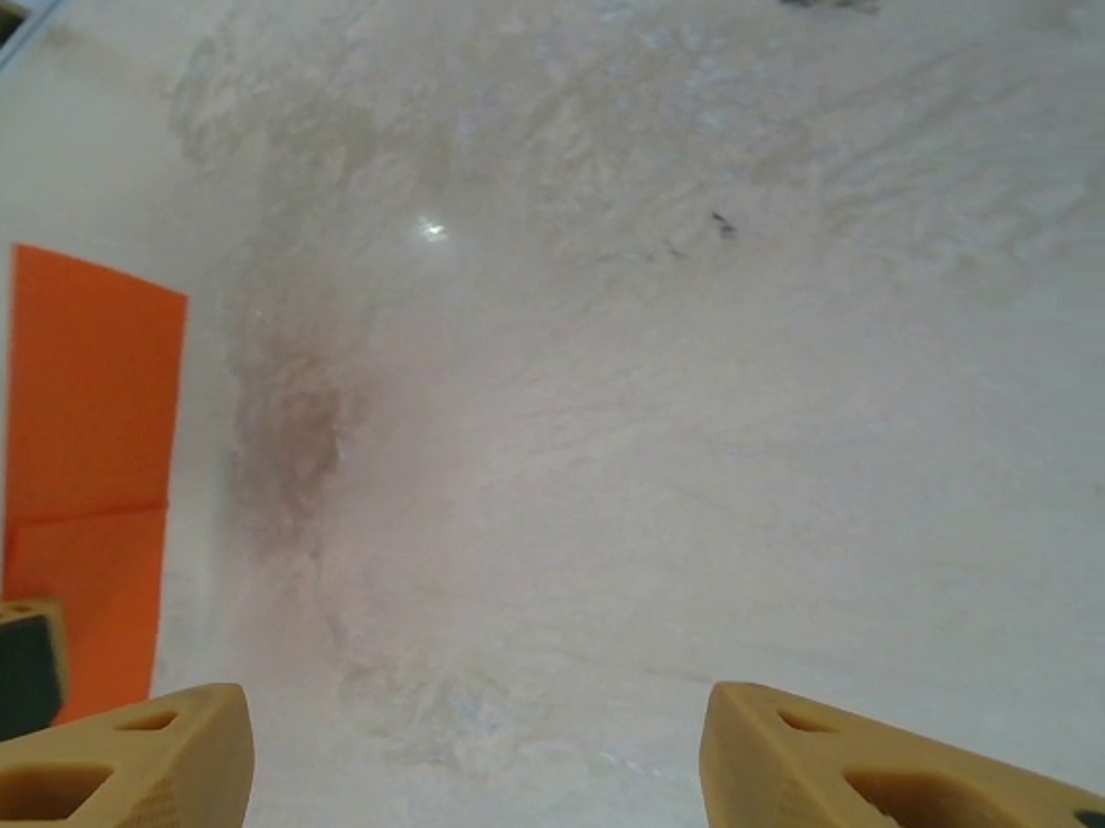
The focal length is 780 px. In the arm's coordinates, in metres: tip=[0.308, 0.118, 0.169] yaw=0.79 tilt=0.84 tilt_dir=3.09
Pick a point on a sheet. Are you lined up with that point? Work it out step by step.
Sheet: pixel (95, 426)
Going straight down, the gripper lands at: (813, 611)
Offset right in the image ≈ -0.234 m
Offset up in the image ≈ 0.063 m
Image right, in the arm's axes = (cos(yaw), sin(yaw)) = (cos(0.79), sin(0.79)) = (0.704, 0.710)
Image up, in the arm's axes = (-sin(yaw), cos(yaw)) = (-0.710, 0.704)
Move = offset right * image right + offset up * image up = -0.234 * (0.704, 0.710) + 0.063 * (-0.710, 0.704) = (-0.209, -0.122) m
Target = tip + move = (0.308, 0.118) + (-0.209, -0.122) = (0.099, -0.004) m
Length of the move = sqrt((-0.209)^2 + (-0.122)^2) = 0.242 m
Lined up (within 0.02 m)? 0.242 >= 0.02, so no
